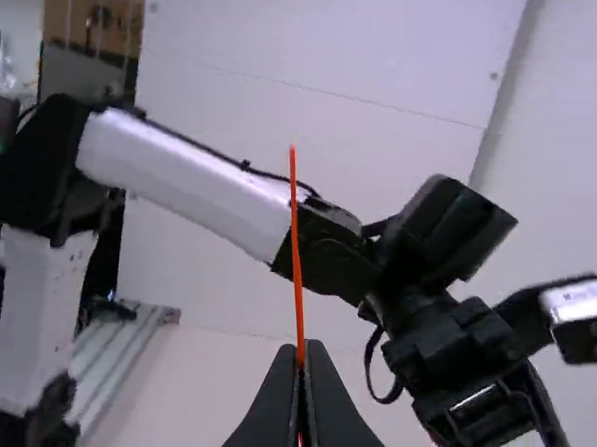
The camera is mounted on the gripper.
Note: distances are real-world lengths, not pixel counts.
The distance separating the spot at pixel (562, 339) and the spot at pixel (371, 84) is roughly 0.690 m.
The distance separating the spot at pixel (133, 130) and the spot at pixel (111, 390) is roughly 0.518 m.
The distance separating the spot at pixel (213, 260) and the spot at pixel (434, 339) is roughly 0.718 m.
Between the spot at pixel (213, 260) and the spot at pixel (569, 98), the one that lies farther from the camera is the spot at pixel (213, 260).
The estimated depth of the spot at pixel (371, 84) from the camera is 0.782 m.
